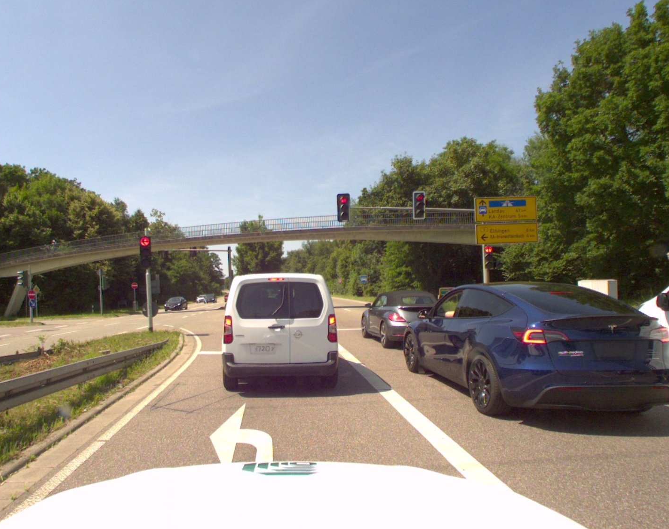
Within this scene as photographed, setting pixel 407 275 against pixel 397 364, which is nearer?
pixel 397 364

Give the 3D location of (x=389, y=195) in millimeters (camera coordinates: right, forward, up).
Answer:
(4367, 39977, 5694)

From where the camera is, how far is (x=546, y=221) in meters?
28.1

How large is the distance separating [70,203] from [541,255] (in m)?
52.6

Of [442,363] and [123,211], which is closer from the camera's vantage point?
[442,363]

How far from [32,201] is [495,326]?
6238cm

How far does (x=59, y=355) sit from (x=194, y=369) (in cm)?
346

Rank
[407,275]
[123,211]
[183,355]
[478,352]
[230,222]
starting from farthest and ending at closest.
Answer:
1. [123,211]
2. [407,275]
3. [230,222]
4. [183,355]
5. [478,352]

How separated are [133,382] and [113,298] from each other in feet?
226

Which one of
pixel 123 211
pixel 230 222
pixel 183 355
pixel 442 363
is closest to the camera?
pixel 442 363

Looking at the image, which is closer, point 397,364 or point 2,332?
point 397,364

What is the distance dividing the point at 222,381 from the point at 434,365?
3.46 meters

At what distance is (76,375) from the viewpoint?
5956 millimetres

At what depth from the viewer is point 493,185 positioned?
39.8m

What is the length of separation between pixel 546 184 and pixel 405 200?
14540 millimetres

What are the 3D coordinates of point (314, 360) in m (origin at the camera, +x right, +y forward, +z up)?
(-0.33, 6.68, -1.40)

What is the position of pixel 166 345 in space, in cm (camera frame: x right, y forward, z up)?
(-444, 1141, -209)

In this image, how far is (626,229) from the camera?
86.5 feet

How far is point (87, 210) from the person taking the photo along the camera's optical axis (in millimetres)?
54938

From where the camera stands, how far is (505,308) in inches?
223

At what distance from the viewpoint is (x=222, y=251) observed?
4136cm

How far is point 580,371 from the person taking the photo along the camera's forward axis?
4981 millimetres

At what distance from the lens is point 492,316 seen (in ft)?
19.5
